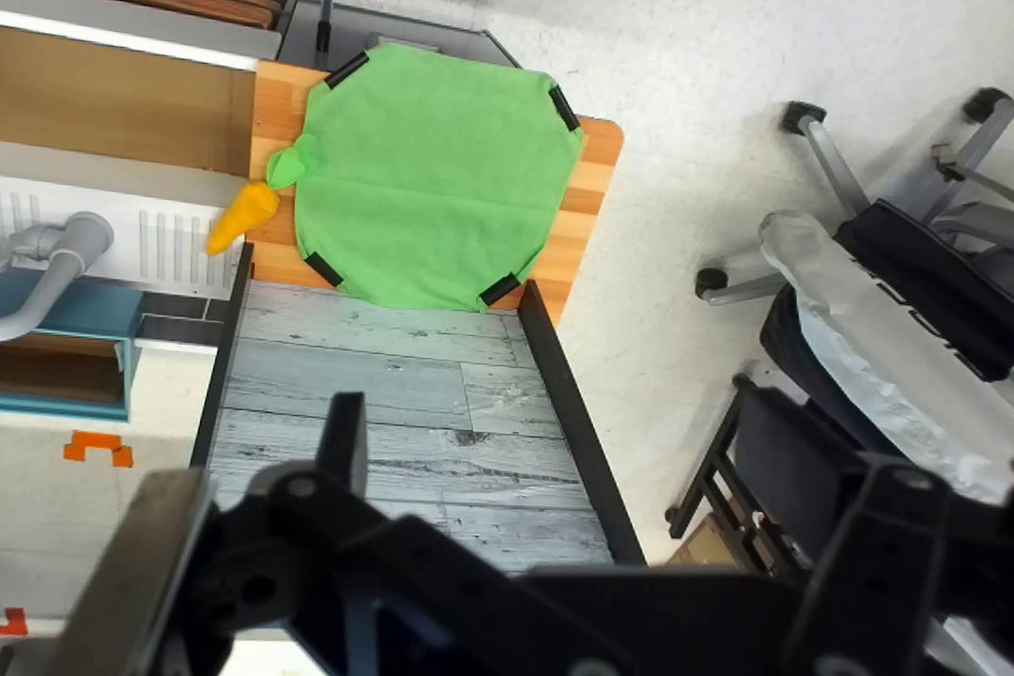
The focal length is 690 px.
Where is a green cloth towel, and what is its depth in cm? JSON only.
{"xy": [428, 161], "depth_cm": 75.0}
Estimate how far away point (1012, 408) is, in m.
0.790
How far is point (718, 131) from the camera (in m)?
1.324
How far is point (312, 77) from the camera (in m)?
0.710
